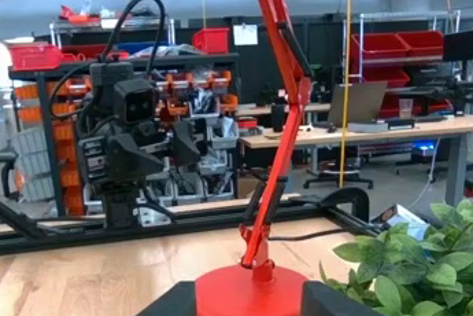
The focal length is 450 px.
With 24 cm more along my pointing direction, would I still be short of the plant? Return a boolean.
False
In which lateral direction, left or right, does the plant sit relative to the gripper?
That's right.
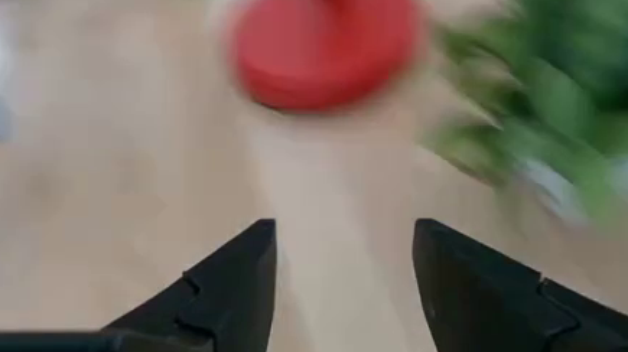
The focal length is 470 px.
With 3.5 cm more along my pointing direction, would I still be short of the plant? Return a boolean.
True
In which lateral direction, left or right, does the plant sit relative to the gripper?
That's right.
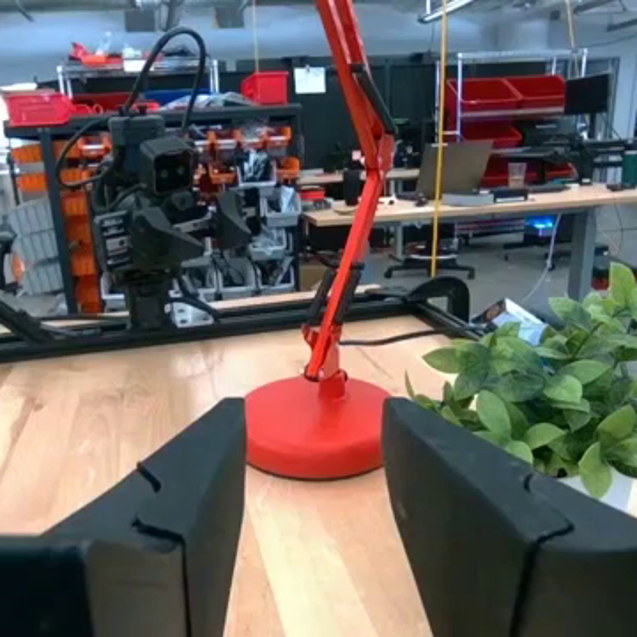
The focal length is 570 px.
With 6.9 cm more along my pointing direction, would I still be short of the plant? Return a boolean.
True
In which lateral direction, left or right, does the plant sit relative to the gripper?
That's right.
